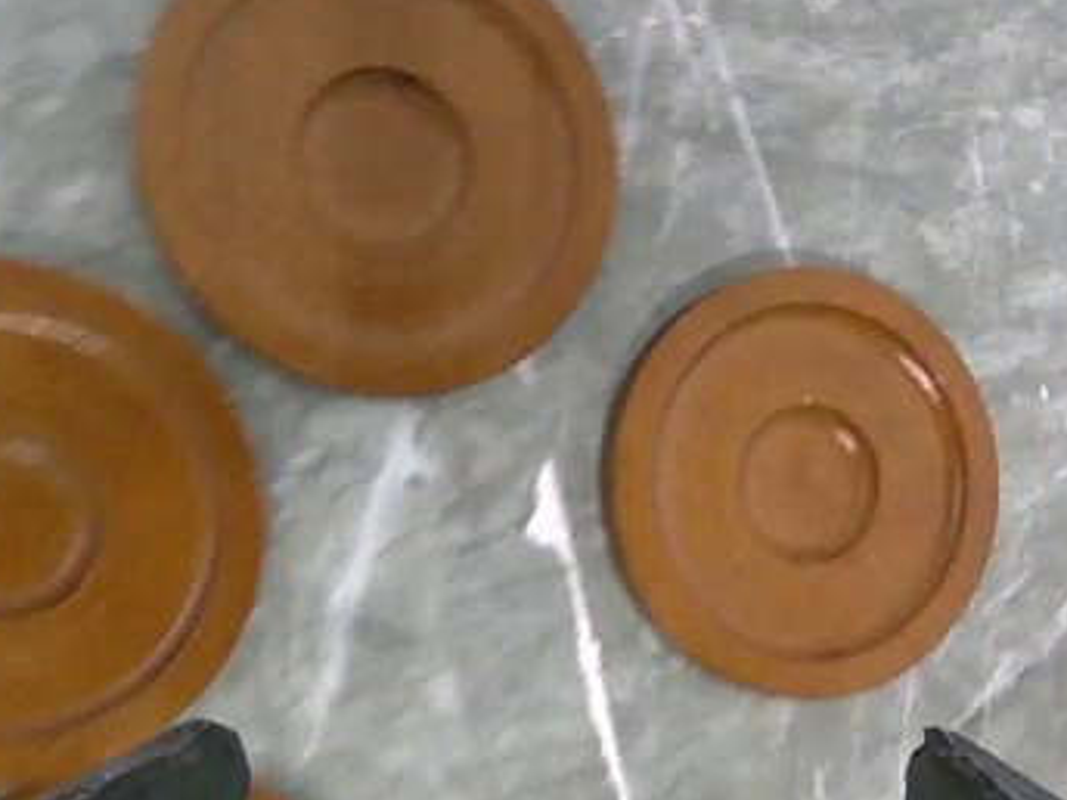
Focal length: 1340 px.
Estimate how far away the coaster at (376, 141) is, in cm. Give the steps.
Actual size ≈ 10.7 cm
Edges: (138, 151), (612, 151)
Apparent size = 612 - 138 = 474 px
Distance from the camera = focal length × actual size / apparent size = 1340 × 10.7 / 474 = 30.2 cm
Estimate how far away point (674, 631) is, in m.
0.329
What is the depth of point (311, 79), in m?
0.297
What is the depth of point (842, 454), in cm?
34.6
